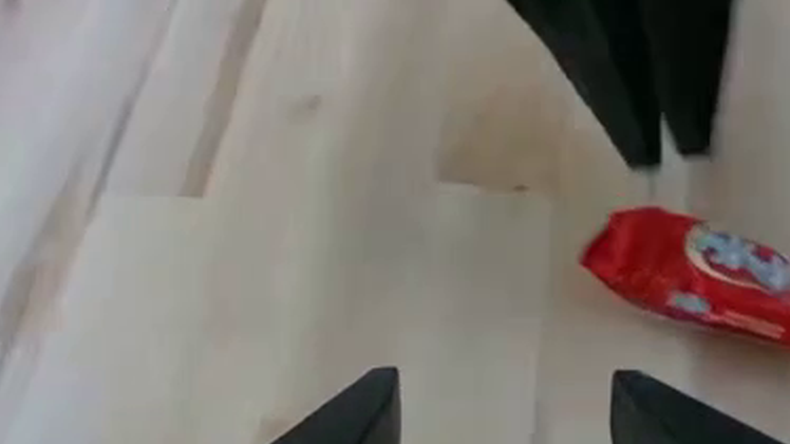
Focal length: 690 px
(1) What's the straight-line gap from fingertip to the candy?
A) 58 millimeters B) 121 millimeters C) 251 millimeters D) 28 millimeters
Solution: B
